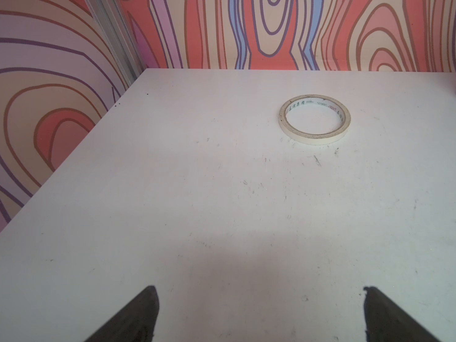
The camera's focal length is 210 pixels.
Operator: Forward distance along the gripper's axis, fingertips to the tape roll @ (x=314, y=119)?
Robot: about 221 millimeters
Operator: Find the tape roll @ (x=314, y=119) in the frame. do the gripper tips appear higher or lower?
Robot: lower
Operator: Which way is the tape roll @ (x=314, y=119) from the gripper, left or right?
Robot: right
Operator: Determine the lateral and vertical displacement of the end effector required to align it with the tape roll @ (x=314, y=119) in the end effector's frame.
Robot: right 77 millimeters and up 32 millimeters
